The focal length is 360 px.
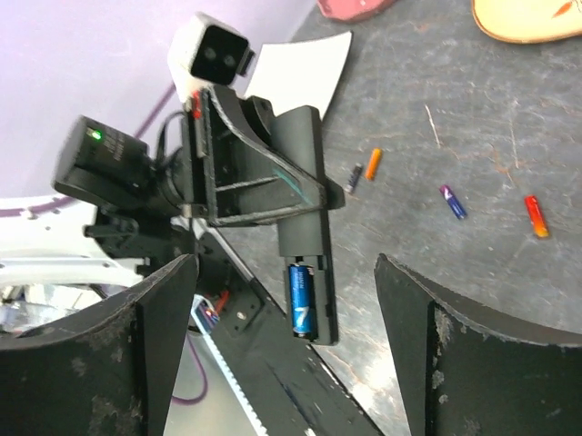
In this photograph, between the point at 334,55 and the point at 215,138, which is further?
the point at 334,55

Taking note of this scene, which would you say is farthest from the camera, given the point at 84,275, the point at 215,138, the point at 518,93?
the point at 84,275

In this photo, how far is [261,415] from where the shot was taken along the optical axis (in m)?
0.45

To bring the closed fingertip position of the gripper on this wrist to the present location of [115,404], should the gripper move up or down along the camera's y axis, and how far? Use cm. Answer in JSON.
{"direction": "down", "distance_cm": 2.4}

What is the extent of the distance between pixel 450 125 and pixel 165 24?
0.50 meters

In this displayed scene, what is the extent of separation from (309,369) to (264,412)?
86mm

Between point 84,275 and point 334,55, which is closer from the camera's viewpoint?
point 84,275

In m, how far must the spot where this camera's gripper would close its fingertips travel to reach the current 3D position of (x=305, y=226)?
0.07

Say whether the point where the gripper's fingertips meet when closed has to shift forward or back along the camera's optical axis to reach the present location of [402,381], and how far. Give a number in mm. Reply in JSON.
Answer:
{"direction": "back", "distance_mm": 33}

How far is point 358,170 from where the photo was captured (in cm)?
48.5

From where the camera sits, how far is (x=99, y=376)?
73 mm

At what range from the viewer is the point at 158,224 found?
35.1cm

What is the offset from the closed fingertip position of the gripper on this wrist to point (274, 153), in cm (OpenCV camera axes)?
(-0.7, -5.9, 7.7)

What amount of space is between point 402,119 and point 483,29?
0.14m

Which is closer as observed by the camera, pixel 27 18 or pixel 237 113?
pixel 237 113

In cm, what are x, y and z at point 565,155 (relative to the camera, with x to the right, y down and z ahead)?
(27.4, -6.3, 35.0)

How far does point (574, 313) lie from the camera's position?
12.08 inches

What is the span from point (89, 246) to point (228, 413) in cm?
29.5

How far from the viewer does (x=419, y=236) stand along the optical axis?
0.41 metres

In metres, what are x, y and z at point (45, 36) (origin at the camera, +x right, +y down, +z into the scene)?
(-0.367, -0.273, 0.528)

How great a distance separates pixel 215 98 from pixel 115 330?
198 mm

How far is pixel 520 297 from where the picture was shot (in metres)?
0.33

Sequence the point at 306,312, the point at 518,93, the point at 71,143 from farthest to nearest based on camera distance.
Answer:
the point at 518,93 → the point at 71,143 → the point at 306,312

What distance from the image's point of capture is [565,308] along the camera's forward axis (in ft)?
1.02

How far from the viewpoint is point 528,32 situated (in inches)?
15.56

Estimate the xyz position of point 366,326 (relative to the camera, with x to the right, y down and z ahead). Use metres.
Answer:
(0.089, 0.126, 0.413)

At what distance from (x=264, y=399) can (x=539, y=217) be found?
14.92 inches
